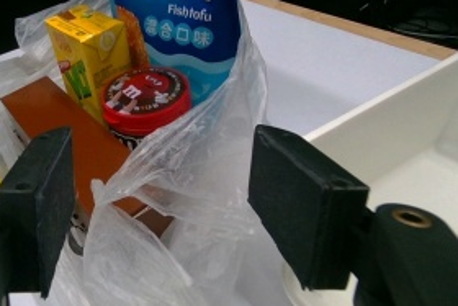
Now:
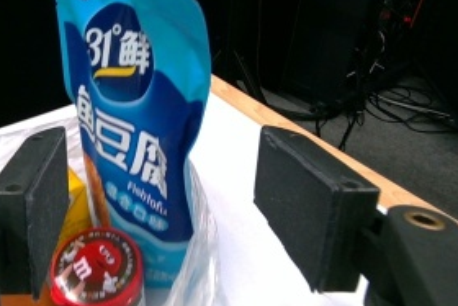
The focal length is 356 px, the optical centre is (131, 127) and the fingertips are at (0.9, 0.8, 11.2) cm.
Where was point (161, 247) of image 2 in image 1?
[206, 71]
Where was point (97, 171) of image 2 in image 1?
[133, 14]
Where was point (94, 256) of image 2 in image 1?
[141, 83]
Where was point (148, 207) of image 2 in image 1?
[191, 21]
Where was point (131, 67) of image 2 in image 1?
out of view
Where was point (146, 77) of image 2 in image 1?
out of view
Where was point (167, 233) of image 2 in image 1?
[213, 47]
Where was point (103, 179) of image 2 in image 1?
[141, 17]
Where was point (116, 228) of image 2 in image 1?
[158, 65]
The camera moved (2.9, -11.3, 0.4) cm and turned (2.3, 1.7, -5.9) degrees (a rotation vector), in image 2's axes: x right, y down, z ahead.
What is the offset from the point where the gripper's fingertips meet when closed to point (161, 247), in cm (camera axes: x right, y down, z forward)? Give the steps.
Same point in image 1: (206, 71)
Lens distortion: small
With the camera's turn undone = (206, 71) rotated by (-2.3, -1.7, 5.9) degrees = (199, 93)
Shift in y = 93 - 247 = -154 px
Pixels from centre = 93 - 127 = -34 px
Depth = (focal length × move down - pixels from centre × move ahead) / shift = (356 × (-11.3) - (-34) × 0.4) / (-154) = (-4022.8 - (-13.6)) / (-154) = -4009.2 / (-154) = 26.0 cm
Right of the camera = (x - centre x) × depth / focal length = (161 - 131) × 26.0 / 356 = 2.2 cm
Down from the camera = (y - centre y) × depth / focal length = (247 - 127) × 26.0 / 356 = 8.8 cm
From the fingertips = (right, down, depth) - fingertips = (2.2, 8.8, 26.0) - (0.9, 0.8, 11.2) = (1.3, 8.0, 14.8) cm
Between the fingers? no
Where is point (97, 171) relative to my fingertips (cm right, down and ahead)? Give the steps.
Same point in image 1: (133, 14)
Lens distortion: small
With the camera's turn undone = (133, 14) rotated by (-2.3, -1.7, 5.9) degrees = (133, 30)
Shift in y = 30 - 171 = -141 px
Pixels from centre = 30 - 127 = -97 px
Depth = (focal length × move down - pixels from centre × move ahead) / shift = (356 × (-11.3) - (-97) × 0.4) / (-141) = (-4022.8 - (-38.8)) / (-141) = -3984 / (-141) = 28.3 cm
Right of the camera = (x - centre x) × depth / focal length = (97 - 131) × 28.3 / 356 = -2.7 cm
Down from the camera = (y - centre y) × depth / focal length = (171 - 127) × 28.3 / 356 = 3.5 cm
From the fingertips = (right, down, depth) - fingertips = (-2.7, 3.5, 28.3) - (0.9, 0.8, 11.2) = (-3.6, 2.7, 17.1) cm
Between the fingers? no
